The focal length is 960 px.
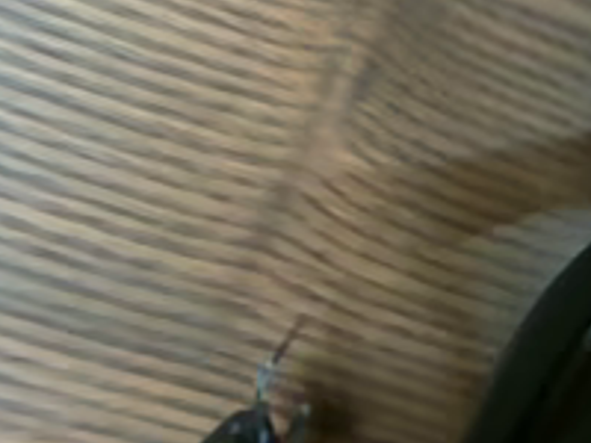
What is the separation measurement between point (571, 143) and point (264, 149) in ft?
0.11

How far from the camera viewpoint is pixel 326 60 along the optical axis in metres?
0.10

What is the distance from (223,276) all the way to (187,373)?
0.038 ft

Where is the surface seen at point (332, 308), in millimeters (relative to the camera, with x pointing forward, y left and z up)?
(108, -4, -9)

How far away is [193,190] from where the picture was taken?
0.10 meters

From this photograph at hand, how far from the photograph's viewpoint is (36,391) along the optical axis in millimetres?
109

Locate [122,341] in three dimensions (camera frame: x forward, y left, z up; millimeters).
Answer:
(108, 18, -12)

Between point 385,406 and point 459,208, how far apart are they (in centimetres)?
2.4

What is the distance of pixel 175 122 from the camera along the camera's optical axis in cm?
10.2

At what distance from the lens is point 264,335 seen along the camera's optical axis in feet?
0.36

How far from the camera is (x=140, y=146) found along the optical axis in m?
0.10

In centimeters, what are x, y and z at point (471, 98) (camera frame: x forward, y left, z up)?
(10.3, -1.9, 1.3)

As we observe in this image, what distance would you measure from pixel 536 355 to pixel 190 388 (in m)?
0.04

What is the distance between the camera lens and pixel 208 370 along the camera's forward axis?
0.11 metres

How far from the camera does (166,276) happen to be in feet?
0.35

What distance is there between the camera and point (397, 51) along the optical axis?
101 millimetres
